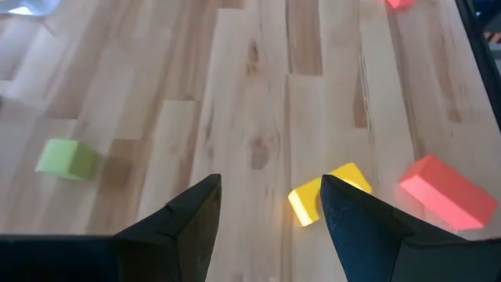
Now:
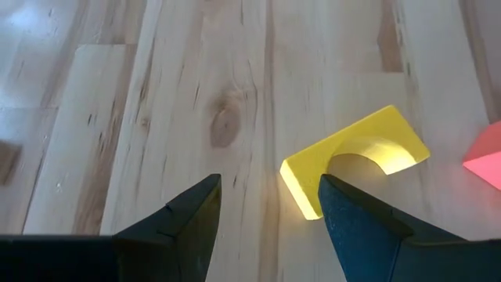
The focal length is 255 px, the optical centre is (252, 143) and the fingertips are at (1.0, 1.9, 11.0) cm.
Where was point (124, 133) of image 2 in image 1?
[196, 159]
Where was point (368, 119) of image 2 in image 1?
[341, 169]
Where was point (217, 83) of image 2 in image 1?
[254, 129]
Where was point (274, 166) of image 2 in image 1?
[290, 185]
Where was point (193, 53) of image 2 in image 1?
[239, 109]
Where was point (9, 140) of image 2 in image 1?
[123, 162]
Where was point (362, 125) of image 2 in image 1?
[338, 172]
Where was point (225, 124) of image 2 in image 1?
[260, 155]
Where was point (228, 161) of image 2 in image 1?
[262, 178]
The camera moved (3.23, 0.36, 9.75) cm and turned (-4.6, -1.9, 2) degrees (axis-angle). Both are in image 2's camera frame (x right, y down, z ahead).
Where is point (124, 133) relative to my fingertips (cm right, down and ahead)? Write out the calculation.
In image 1: (196, 159)
Lens distortion: small
Corrected for the turn = (196, 159) rotated by (4.6, 1.9, -2) degrees = (205, 140)
Disparity in x = 205 - 124 = 81 px
Pixels from centre = 205 - 252 = -47 px
Depth = (focal length * move right - pixels from centre * move ahead) / disparity = (255 * 3.23 - (-47) * 9.75) / 81 = (823.65 - (-458.25)) / 81 = 1281.9 / 81 = 15.8 cm
Right of the camera = (x - centre x) * depth / focal length = (124 - 252) * 15.8 / 255 = -7.9 cm
Down from the camera = (y - centre y) * depth / focal length = (133 - 143) * 15.8 / 255 = -0.6 cm
Offset = (right, down, depth) - fingertips = (-7.9, -0.6, 15.8) - (1.0, 1.9, 11.0) = (-8.9, -2.5, 4.8) cm
Would closing now pinch that exact spot? no
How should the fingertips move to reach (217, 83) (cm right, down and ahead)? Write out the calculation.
In image 1: (254, 129)
Lens distortion: small
Corrected for the turn = (254, 129) rotated by (4.6, 1.9, -2) degrees = (262, 108)
Disparity in x = 262 - 217 = 45 px
Pixels from centre = 262 - 252 = 10 px
Depth = (focal length * move right - pixels from centre * move ahead) / disparity = (255 * 3.23 - 10 * 9.75) / 45 = (823.65 - 97.5) / 45 = 726.15 / 45 = 16.1 cm
Right of the camera = (x - centre x) * depth / focal length = (217 - 252) * 16.1 / 255 = -2.2 cm
Down from the camera = (y - centre y) * depth / focal length = (83 - 143) * 16.1 / 255 = -3.8 cm
Offset = (right, down, depth) - fingertips = (-2.2, -3.8, 16.1) - (1.0, 1.9, 11.0) = (-3.2, -5.7, 5.1) cm
Would closing now pinch that exact spot? no
